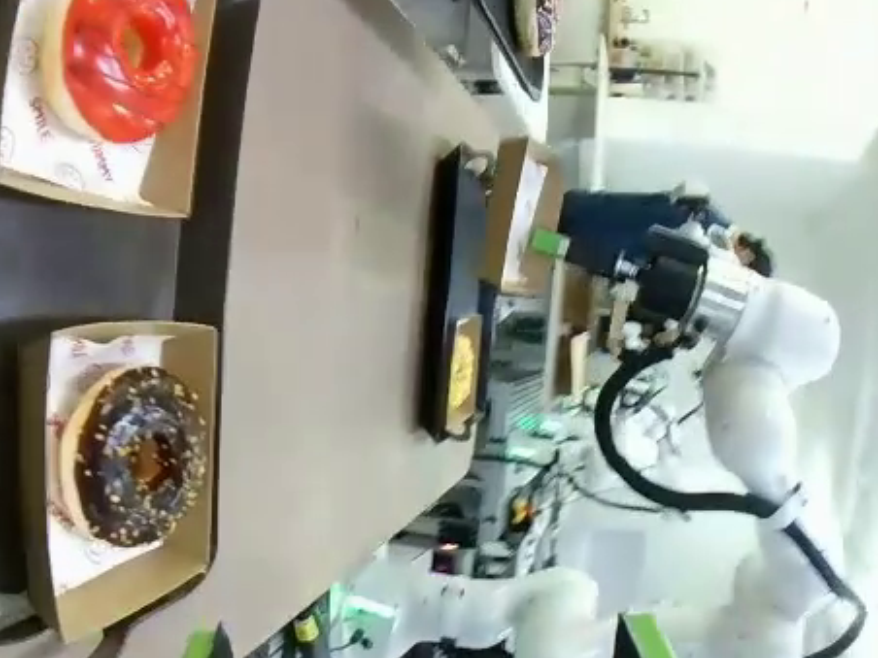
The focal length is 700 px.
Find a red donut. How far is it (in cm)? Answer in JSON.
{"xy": [119, 35], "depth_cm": 25.6}
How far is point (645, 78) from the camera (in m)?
4.289
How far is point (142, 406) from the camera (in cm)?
32.1
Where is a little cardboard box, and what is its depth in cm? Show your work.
Position in the image: (507, 243)
Edge pixels: (512, 291), (534, 141)
Apparent size = sqrt((534 - 512)^2 + (291 - 141)^2) = 152 px
Real size ≈ 14.9 cm
Depth = focal length * real size / apparent size = 700 * 14.9 / 152 = 68.6 cm
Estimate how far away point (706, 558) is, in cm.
337.6
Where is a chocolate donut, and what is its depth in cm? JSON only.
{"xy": [133, 451], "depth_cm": 31.8}
